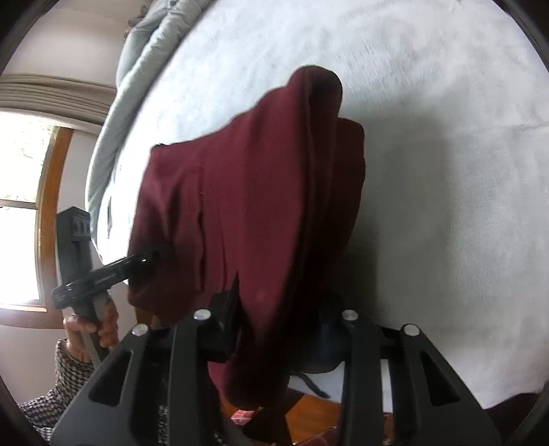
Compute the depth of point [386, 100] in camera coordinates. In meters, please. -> 0.137 m
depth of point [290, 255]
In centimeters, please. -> 8.2 cm
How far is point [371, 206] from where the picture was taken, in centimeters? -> 14.3 cm
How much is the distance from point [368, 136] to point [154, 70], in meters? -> 0.879 m
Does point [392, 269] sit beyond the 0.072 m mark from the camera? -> Yes
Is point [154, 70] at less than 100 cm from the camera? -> Yes
